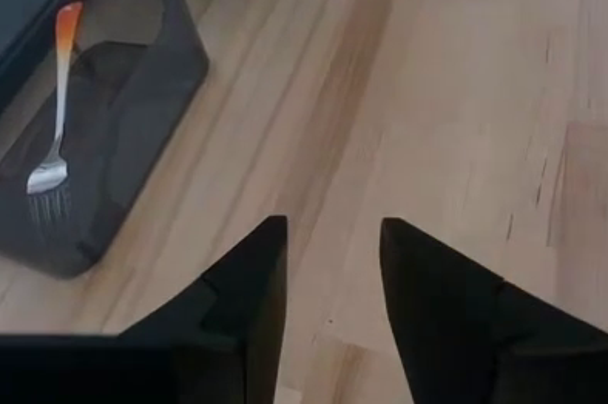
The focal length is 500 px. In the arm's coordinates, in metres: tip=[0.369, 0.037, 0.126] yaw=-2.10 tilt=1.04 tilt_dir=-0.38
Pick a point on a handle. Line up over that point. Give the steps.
Handle: pixel (68, 16)
Spot straight below the gripper: (395, 393)
Gap right in the picture ≈ -0.198 m
Gap up in the picture ≈ 0.250 m
Picture right, in the arm's axes = (cos(yaw), sin(yaw)) = (cos(-2.10), sin(-2.10)) = (-0.505, -0.863)
Picture up, in the arm's axes = (-sin(yaw), cos(yaw)) = (0.863, -0.505)
Move = gap right · picture right + gap up · picture up = -0.198 · (-0.505, -0.863) + 0.250 · (0.863, -0.505) = (0.316, 0.045) m
Goal = tip + move = (0.369, 0.037) + (0.316, 0.045) = (0.685, 0.082) m
Length of the move = √(0.316² + 0.045²) = 0.319 m
Already lined up (within 0.02 m)? 0.319 ≥ 0.02, so no
